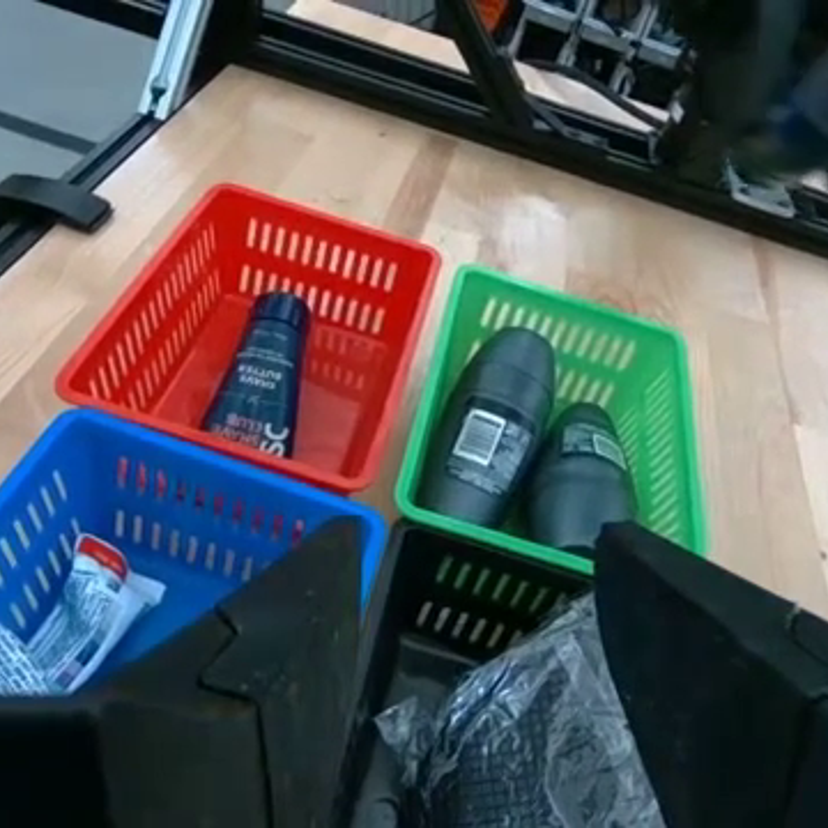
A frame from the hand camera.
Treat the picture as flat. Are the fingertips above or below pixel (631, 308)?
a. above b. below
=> b. below
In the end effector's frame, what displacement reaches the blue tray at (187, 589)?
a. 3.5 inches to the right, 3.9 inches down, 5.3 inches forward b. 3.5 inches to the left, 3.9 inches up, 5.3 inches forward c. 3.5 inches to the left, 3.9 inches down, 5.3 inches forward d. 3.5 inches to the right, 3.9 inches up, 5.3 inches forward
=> c. 3.5 inches to the left, 3.9 inches down, 5.3 inches forward
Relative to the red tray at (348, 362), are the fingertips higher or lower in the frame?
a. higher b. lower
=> b. lower
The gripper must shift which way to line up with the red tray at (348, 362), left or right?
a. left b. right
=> a. left
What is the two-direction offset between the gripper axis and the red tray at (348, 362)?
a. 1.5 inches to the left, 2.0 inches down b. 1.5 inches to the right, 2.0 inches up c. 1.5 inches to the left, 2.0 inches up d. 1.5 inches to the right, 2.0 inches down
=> a. 1.5 inches to the left, 2.0 inches down
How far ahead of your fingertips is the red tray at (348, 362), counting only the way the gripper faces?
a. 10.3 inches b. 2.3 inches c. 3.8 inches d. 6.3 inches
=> a. 10.3 inches
